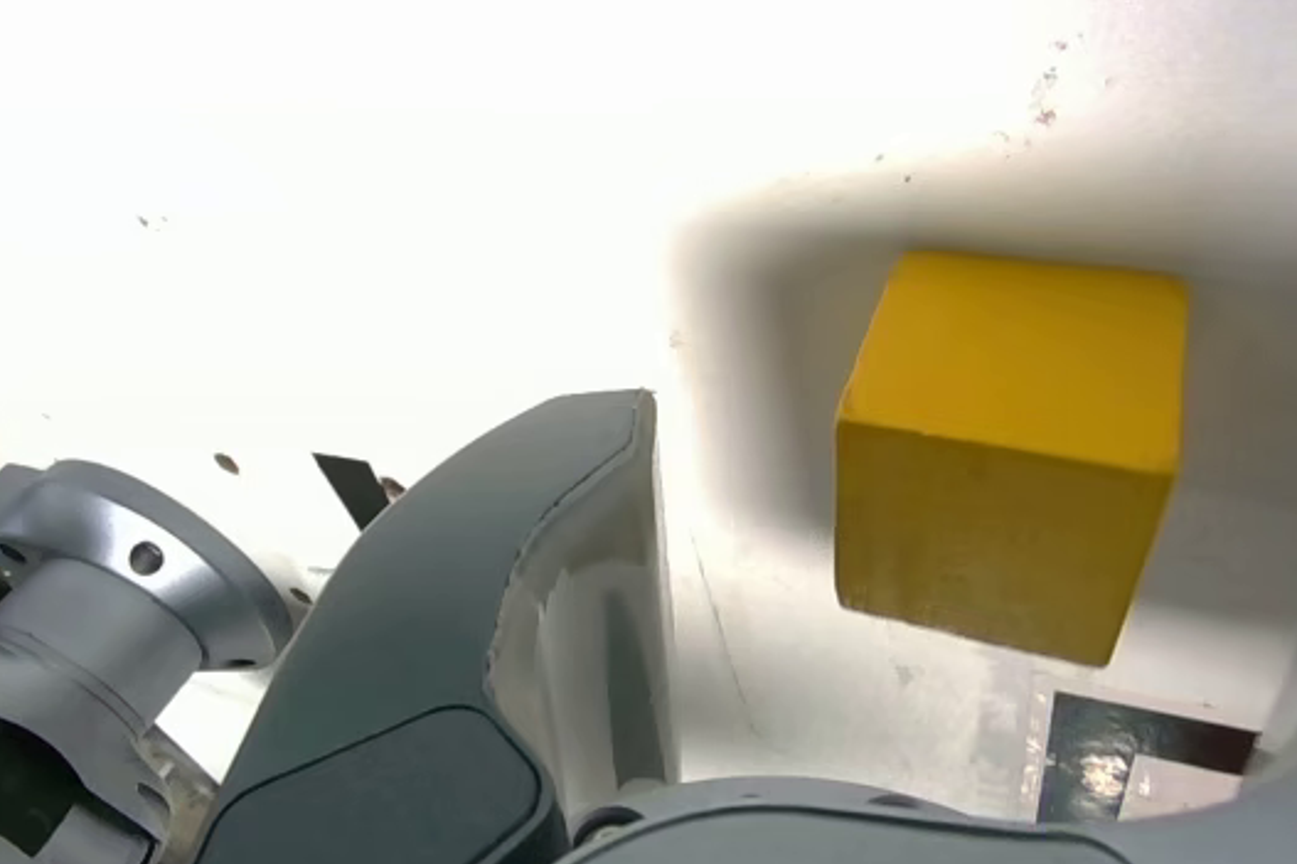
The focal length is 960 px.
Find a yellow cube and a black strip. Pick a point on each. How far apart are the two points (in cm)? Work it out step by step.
Yellow cube: at (1010, 412), depth ≈ 11.3 cm
Black strip: at (353, 481), depth ≈ 26.5 cm
Difference in the image plane ≈ 12.4 cm
Depth difference = 26.5 - 11.3 = 15.2 cm
Distance = √(difference in the image plane² + depth difference²) = √(12.4² + 15.2²) = 19.6 cm
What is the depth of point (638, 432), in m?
0.106
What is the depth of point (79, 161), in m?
0.213
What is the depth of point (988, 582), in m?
0.124
